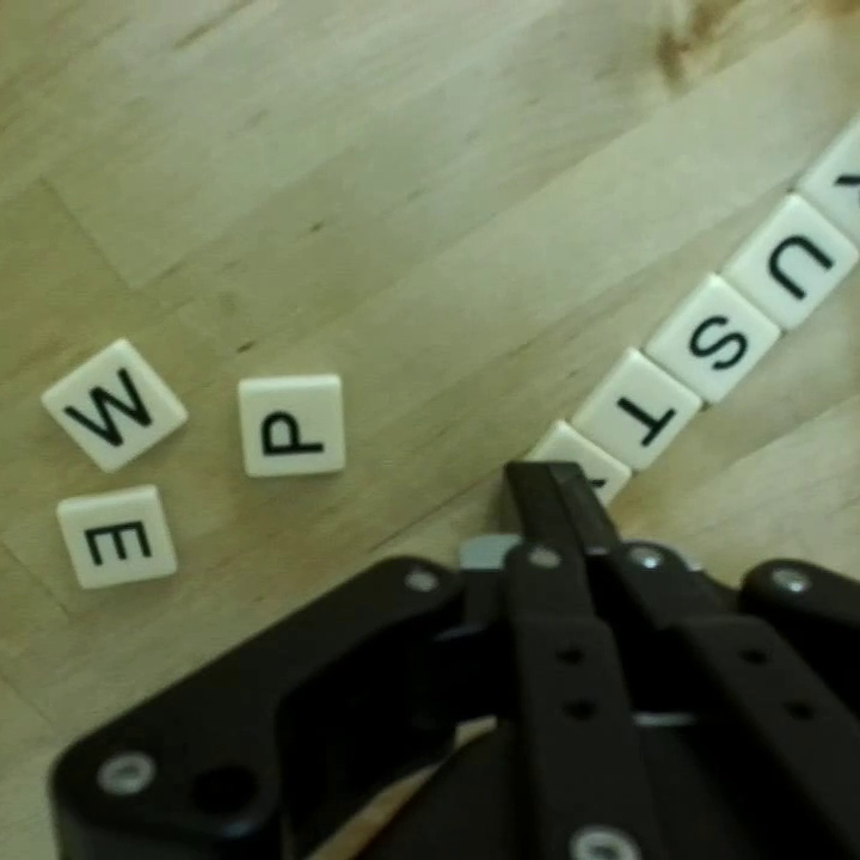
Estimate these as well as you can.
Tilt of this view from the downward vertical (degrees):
25 degrees
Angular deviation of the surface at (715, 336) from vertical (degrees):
88 degrees
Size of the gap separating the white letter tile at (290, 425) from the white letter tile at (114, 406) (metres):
0.01 metres
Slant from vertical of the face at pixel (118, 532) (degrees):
89 degrees
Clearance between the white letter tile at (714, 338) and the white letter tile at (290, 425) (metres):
0.06 metres
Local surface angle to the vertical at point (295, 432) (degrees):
88 degrees
